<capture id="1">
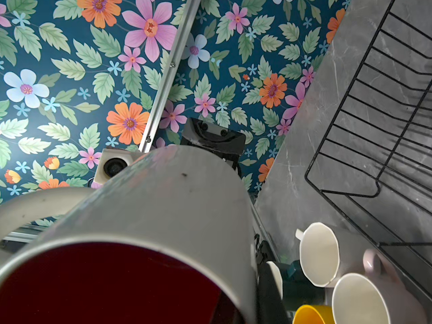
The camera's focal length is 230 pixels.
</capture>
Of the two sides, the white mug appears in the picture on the right.
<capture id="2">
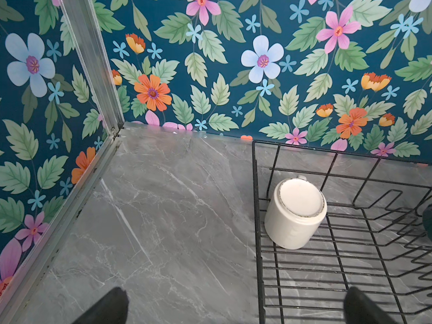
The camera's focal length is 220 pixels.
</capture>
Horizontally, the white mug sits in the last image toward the right.
